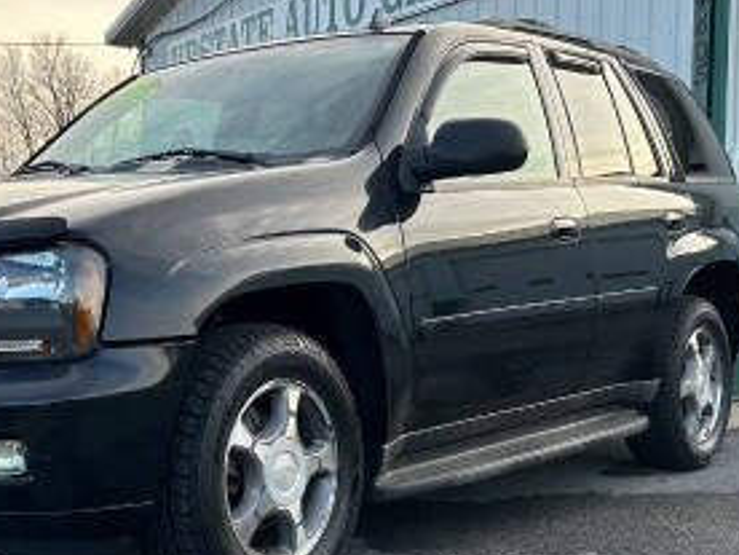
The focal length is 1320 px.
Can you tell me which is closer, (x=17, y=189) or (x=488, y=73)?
(x=17, y=189)

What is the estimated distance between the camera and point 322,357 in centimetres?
376

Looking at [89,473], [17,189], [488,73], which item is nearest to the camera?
[89,473]

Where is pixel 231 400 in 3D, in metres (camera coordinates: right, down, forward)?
(-0.36, 0.32, 3.43)

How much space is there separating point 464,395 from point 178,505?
4.35 ft

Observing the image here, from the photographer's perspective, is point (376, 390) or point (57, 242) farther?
point (376, 390)

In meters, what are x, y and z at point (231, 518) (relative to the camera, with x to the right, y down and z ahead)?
(-0.37, 0.64, 3.48)

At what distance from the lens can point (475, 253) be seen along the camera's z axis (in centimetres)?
438

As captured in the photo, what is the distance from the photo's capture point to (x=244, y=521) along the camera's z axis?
3564 mm

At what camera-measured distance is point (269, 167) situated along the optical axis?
153 inches

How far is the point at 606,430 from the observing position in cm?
525

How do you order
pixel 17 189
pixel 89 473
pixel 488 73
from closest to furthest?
pixel 89 473 < pixel 17 189 < pixel 488 73

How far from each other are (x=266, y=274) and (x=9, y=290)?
2.34 ft

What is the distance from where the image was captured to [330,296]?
12.9 feet

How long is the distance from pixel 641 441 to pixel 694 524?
0.95m

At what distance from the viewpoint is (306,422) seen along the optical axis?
3.81 metres

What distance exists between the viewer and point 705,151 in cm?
634

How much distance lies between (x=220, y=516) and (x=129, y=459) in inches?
12.9

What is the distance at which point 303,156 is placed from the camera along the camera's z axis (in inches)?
160

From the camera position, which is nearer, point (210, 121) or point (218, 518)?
point (218, 518)

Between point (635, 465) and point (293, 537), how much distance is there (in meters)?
2.94

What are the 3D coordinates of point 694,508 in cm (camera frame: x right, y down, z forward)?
(128, 91, 533)

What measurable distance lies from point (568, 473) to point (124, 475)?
331 centimetres
